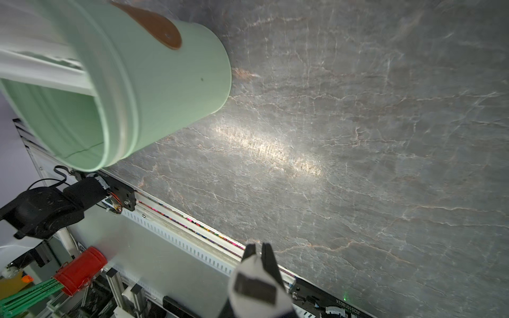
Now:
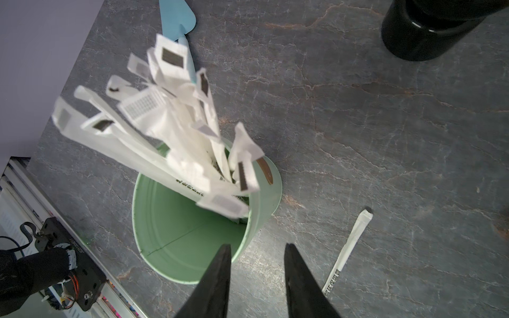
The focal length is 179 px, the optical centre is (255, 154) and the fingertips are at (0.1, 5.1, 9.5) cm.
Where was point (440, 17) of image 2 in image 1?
out of view
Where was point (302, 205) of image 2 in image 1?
[255, 74]
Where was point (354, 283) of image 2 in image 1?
[321, 140]
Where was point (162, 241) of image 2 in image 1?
[86, 144]
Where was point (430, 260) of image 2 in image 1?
[408, 91]
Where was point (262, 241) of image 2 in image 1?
[228, 126]
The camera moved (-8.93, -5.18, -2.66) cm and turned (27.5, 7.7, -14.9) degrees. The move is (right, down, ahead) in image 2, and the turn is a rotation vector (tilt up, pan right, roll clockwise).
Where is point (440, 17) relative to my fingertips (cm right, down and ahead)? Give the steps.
Match in image 1: out of view, so can't triangulate
Depth by eye ≈ 17.0 cm
Right of the camera ≈ 17.7 cm
Down from the camera ≈ -12.2 cm
Offset = (right, down, depth) − fingertips = (17.7, -12.2, 17.0) − (0.1, 5.1, 9.5) = (17.6, -17.3, 7.5) cm
If I closed now, would that point be between the fingertips? no
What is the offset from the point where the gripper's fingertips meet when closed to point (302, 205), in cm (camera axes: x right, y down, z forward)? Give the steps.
Match in image 1: (255, 74)
Lens distortion: small
Without the rotation = (255, 74) rotated by (-27.5, -7.7, 14.9) degrees = (240, 163)
Disparity in x = 240 − 302 = -62 px
Pixels from centre = 240 − 255 = -15 px
Depth = (focal length × move right − pixels from centre × move ahead) / disparity = (179 × (-8.93) − (-15) × (-2.66)) / (-62) = (-1598.47 − 39.9) / (-62) = -1638.37 / (-62) = 26.4 cm
Right of the camera ≈ 7.0 cm
Down from the camera ≈ 7.0 cm
Offset = (right, down, depth) − fingertips = (7.0, 7.0, 26.4) − (0.1, 5.1, 9.5) = (6.9, 1.9, 16.9) cm
If I closed now, would that point be between the fingertips? no
